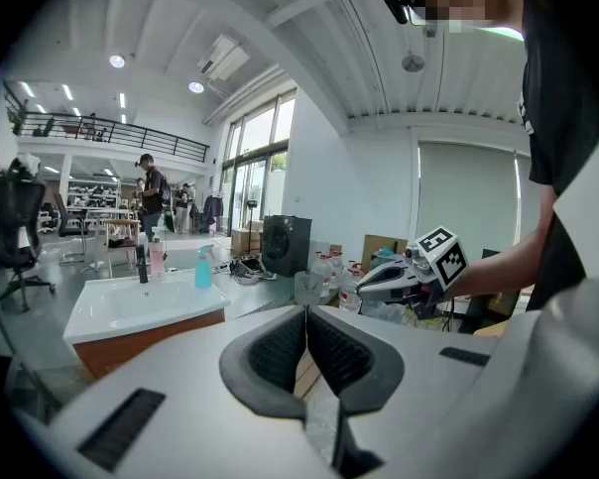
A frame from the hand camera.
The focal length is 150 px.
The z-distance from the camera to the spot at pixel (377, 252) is 194 centimetres.
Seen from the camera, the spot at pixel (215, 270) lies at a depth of 218 centimetres.
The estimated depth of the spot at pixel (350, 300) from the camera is 171 centimetres.
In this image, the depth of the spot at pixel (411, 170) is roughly 184 centimetres.
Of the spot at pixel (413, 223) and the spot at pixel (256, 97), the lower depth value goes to the spot at pixel (413, 223).
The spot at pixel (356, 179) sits 236 centimetres from the camera.
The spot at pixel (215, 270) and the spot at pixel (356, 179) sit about 275 centimetres from each other.
